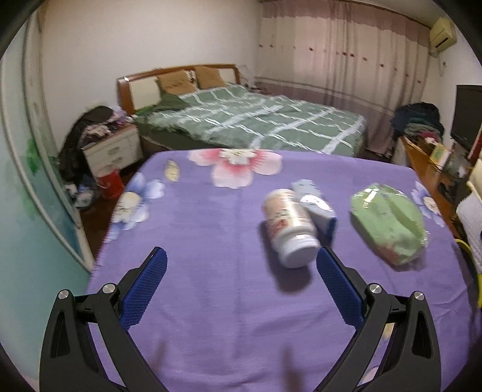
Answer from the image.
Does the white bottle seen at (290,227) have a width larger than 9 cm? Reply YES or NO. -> NO
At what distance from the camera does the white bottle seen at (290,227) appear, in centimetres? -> approx. 17.5 cm
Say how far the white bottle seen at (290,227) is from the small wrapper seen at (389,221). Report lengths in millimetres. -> approx. 154 mm
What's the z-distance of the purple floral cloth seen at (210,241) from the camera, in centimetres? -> approx. 21.2 cm
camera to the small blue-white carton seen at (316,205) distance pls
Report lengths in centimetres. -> approx. 23.4 cm
